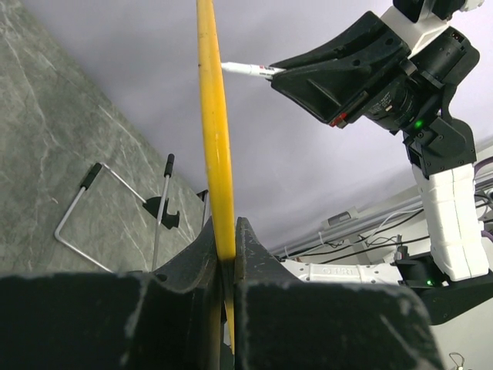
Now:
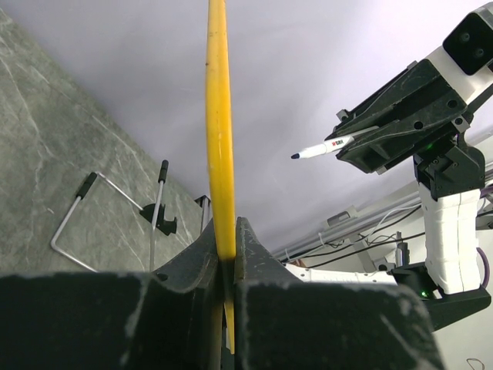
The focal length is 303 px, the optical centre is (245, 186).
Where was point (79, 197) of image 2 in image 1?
[84, 188]
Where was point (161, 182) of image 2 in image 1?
[167, 176]
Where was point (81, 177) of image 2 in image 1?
[85, 168]
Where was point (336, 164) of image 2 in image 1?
[340, 164]
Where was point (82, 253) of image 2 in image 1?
[85, 244]
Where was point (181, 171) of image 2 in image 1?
[184, 164]
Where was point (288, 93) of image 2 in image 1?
hidden
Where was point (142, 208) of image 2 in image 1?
[145, 201]
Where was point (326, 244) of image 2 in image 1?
[325, 244]
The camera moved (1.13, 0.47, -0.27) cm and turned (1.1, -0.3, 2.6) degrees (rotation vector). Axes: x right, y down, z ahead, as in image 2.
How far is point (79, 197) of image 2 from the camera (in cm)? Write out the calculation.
Same point in image 1: (84, 188)
Lens distortion: small
Corrected for the turn = (84, 188) rotated by (-1.1, 0.3, -2.6) degrees = (86, 201)
Disparity in x = 86 − 79 = 7 px, too small to triangulate
Estimated depth ≈ 41.6 cm
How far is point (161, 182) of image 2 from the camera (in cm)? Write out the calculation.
Same point in image 1: (167, 176)
Lens distortion: small
Corrected for the turn = (167, 176) rotated by (-1.1, 0.3, -2.6) degrees = (168, 185)
Disparity in x = 168 − 161 = 7 px, too small to triangulate
Estimated depth ≈ 41.6 cm
